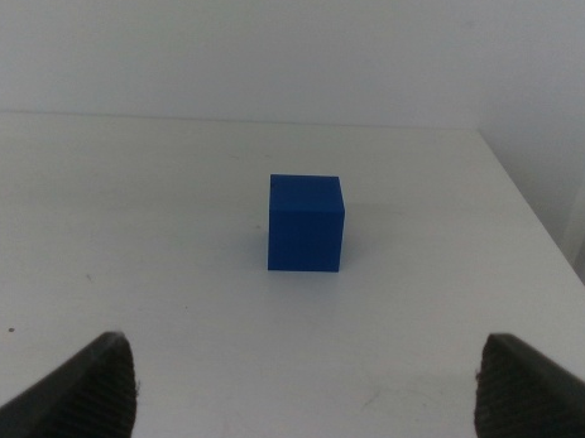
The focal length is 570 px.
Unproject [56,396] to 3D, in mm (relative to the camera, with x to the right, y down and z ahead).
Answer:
(-36, 27, 86)

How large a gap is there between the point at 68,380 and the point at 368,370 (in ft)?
0.834

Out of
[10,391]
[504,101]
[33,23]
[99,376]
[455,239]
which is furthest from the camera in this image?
[504,101]

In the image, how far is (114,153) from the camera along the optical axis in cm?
55.9

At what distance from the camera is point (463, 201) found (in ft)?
1.657

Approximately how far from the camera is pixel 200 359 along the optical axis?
32.6 cm

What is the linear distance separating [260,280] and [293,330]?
54mm

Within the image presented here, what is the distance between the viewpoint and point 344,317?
0.364m

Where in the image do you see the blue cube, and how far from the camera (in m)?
[306, 224], 0.381 m

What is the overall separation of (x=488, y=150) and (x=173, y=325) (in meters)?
0.400

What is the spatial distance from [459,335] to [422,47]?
0.355 meters

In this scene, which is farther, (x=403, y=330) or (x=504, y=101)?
(x=504, y=101)

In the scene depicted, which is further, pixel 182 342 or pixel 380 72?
pixel 380 72

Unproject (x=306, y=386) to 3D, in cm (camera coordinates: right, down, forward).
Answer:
(0.8, 9.2, 31.3)

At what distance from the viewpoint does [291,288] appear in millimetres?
387

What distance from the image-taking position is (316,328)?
353 millimetres

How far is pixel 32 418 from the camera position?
80mm

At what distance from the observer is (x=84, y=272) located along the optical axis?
390mm
